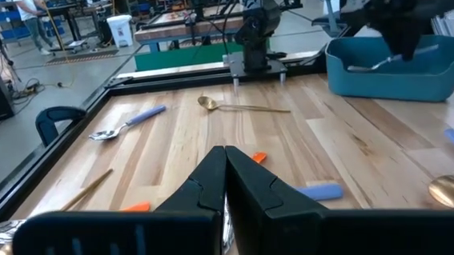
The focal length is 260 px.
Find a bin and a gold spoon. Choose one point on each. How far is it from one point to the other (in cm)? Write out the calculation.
Bin: pixel (118, 23), depth ≈ 497.4 cm
Gold spoon: pixel (443, 185), depth ≈ 26.9 cm
Difference across the image ≈ 258.7 cm
Depth difference = 497.4 − 26.9 = 470.5 cm
Straight-line distance = √(difference across the image² + depth difference²) = √(258.7² + 470.5²) = 536.9 cm
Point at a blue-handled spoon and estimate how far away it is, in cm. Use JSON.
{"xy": [108, 134], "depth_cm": 46.4}
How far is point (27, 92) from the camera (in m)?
3.643
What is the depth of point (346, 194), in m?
0.282
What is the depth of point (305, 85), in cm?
55.3
